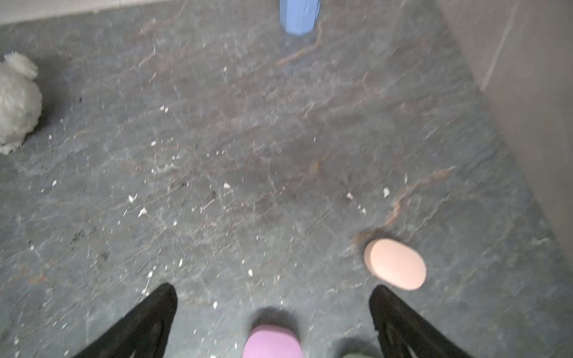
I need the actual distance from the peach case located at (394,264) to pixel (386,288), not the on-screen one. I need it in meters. Around 0.156 m.
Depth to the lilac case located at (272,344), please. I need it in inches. Around 7.9 in.
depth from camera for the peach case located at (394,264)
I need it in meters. Around 0.215 m.
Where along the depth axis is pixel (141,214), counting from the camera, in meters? Around 0.258 m.
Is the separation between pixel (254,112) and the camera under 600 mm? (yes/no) Yes.
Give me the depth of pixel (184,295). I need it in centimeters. Around 23.3 cm.
